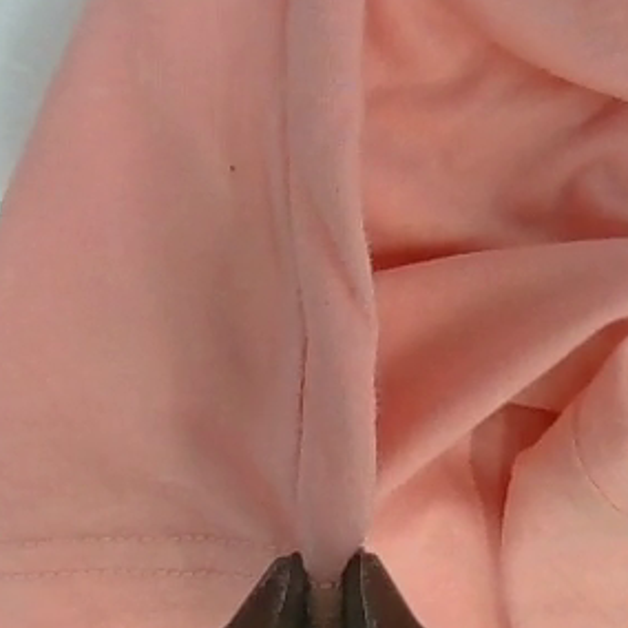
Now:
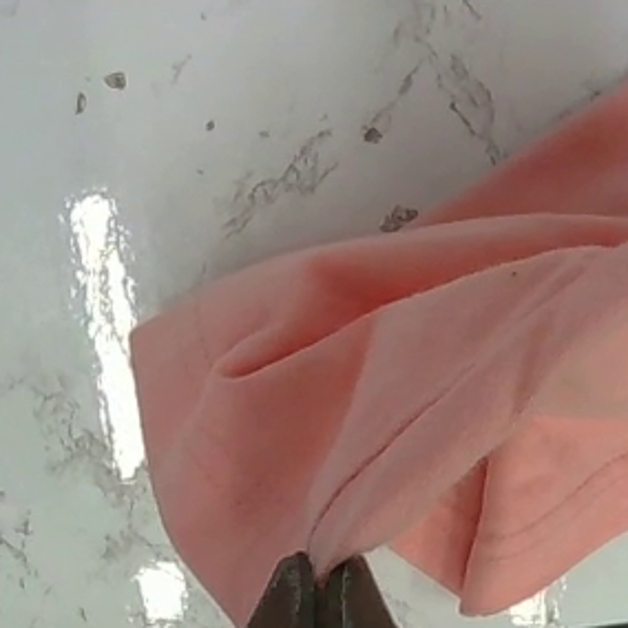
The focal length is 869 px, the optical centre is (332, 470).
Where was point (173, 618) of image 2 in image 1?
out of view
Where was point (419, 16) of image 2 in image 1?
out of view
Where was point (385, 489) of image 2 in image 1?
moved
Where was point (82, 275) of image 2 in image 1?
out of view
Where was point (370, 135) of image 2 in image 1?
out of view
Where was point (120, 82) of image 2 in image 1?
out of view
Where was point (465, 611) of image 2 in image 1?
out of view
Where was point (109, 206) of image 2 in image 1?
out of view
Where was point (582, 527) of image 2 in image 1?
out of view
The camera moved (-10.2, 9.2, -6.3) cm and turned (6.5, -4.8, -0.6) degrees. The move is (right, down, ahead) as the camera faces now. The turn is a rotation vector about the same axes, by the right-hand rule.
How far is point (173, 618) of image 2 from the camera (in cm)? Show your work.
In image 1: out of view, so can't triangulate
Depth ~ 28.1 cm
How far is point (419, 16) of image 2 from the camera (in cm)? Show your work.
In image 1: out of view, so can't triangulate
Depth ~ 23.4 cm
